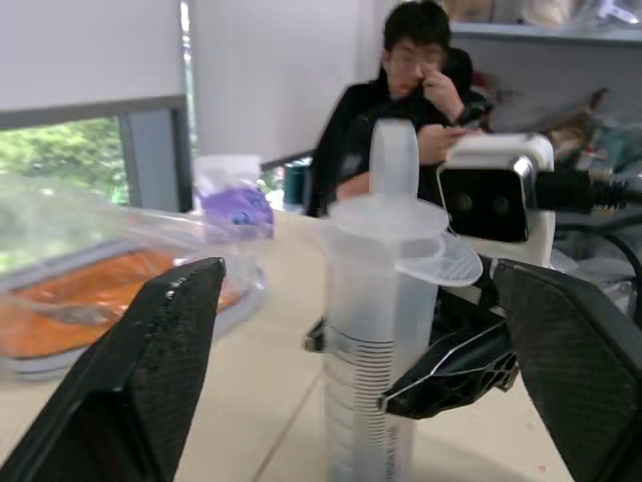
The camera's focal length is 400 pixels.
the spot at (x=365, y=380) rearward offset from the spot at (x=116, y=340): 74 mm
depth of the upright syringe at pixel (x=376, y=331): 129 mm
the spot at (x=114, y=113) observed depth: 725 mm
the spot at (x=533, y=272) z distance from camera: 85 mm
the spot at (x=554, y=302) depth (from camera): 75 mm
